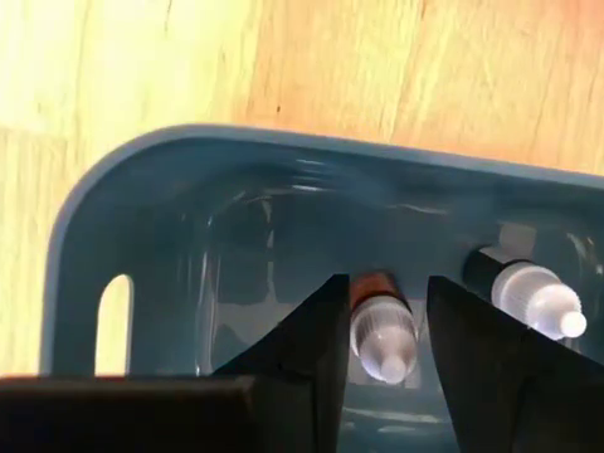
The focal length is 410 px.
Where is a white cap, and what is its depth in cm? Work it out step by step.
Pixel: (526, 296)
Edges: (498, 274), (585, 324)
Size in pixels = sqrt((585 - 498)**2 + (324 - 274)**2) = 100 px
Actual size ~ 2.4 cm
Depth = focal length * actual size / size in pixels = 410 * 2.4 / 100 = 9.8 cm
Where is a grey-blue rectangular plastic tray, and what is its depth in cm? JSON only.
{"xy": [142, 200], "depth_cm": 9.1}
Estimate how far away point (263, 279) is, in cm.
13.4
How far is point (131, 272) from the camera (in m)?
0.10
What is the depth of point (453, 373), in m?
0.09
